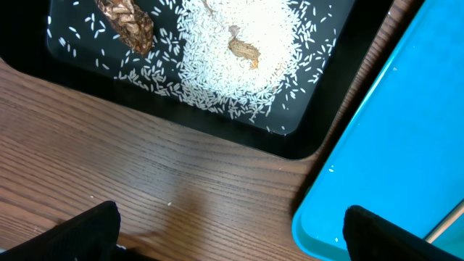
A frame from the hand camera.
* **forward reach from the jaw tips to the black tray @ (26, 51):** 5.0 in
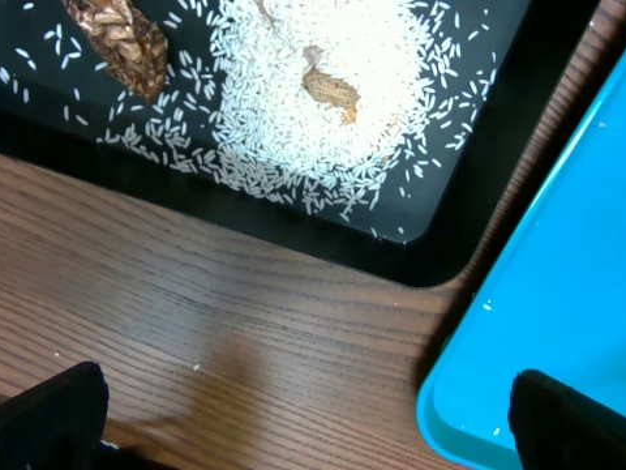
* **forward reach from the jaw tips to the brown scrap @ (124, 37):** 5.1 in
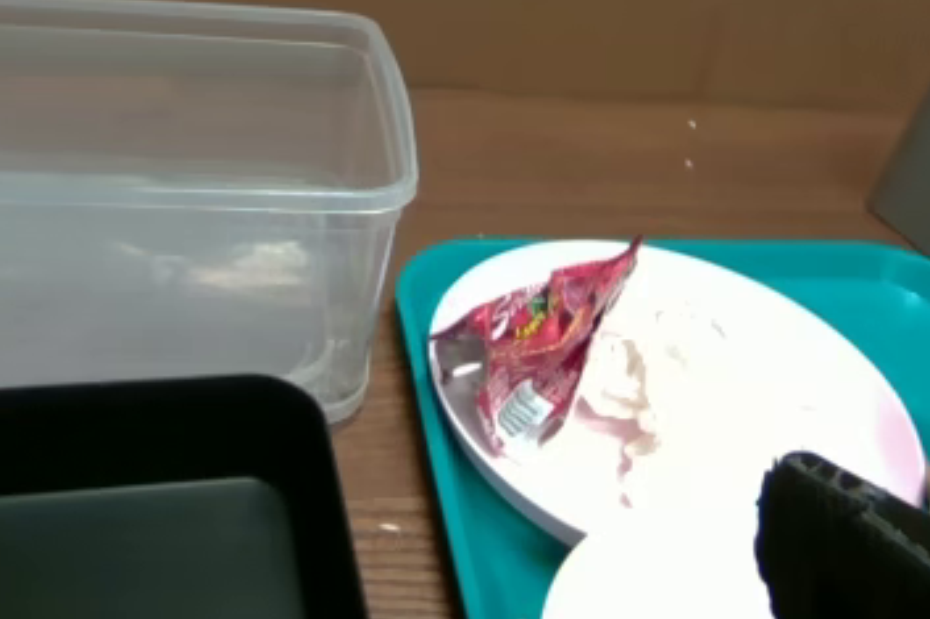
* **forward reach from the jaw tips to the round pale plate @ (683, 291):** 10.5 in
